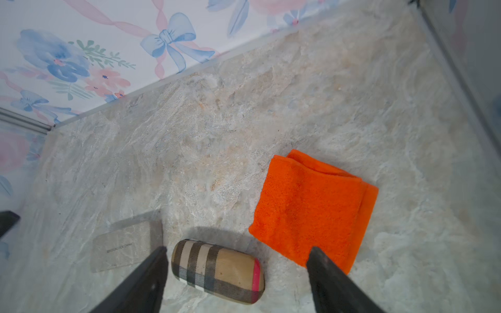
Let me know the length of the plaid case seen at (223, 272). (in cm) -> 16.1
Quick check: how far is the orange cloth seen at (314, 209) from the plaid case seen at (223, 272)? (in cm) -> 16.1
Compute the depth of the orange cloth seen at (314, 209) in camera coordinates. (in cm) -> 25.4
